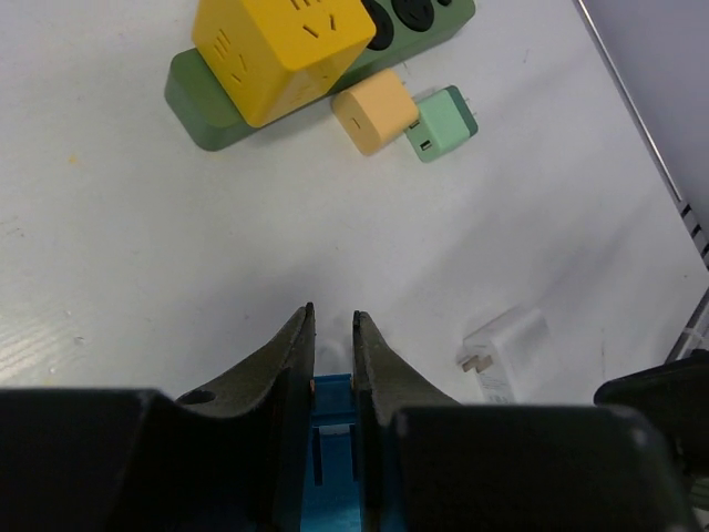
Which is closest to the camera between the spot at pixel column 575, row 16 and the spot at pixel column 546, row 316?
spot at pixel column 546, row 316
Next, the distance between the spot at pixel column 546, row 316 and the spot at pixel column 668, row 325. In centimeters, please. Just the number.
19
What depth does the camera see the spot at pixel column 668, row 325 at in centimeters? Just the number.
45
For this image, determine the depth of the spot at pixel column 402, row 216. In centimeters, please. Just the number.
31
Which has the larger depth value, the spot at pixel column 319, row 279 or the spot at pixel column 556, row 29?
spot at pixel column 556, row 29
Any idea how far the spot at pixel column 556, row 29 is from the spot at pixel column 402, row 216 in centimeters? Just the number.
30
